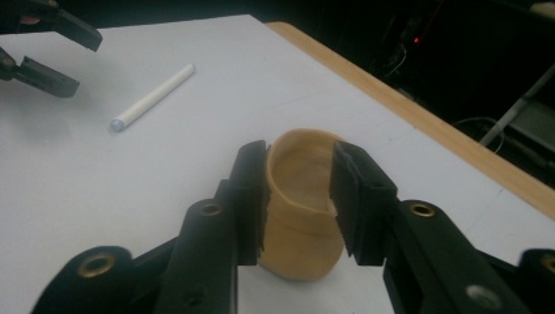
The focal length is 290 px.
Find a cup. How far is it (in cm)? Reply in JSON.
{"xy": [303, 238], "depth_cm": 16.9}
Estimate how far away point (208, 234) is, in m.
0.064
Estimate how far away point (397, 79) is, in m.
1.821
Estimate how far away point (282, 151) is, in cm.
19.8
